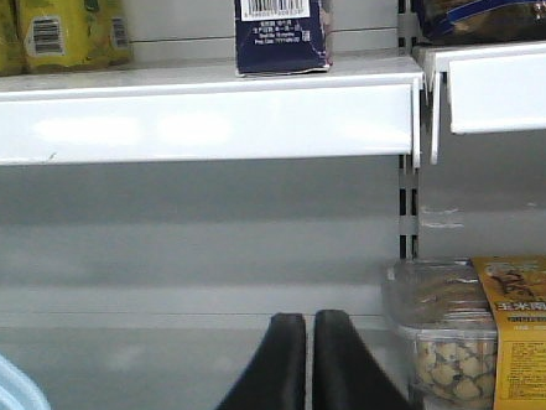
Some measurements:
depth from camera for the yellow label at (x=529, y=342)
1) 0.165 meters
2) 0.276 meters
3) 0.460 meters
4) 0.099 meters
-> 3
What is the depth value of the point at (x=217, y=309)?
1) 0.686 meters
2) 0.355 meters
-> 1
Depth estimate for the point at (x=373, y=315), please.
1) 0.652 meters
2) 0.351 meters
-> 1
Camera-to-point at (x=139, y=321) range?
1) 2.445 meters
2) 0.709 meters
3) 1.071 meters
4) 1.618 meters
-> 2
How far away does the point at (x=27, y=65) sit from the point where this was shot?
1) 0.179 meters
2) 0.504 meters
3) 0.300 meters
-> 2
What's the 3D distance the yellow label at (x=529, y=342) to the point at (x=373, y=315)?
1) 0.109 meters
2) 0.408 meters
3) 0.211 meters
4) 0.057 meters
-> 3
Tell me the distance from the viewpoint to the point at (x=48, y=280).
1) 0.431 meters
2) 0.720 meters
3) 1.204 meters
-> 2
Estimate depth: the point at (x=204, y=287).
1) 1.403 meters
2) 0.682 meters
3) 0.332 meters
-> 2
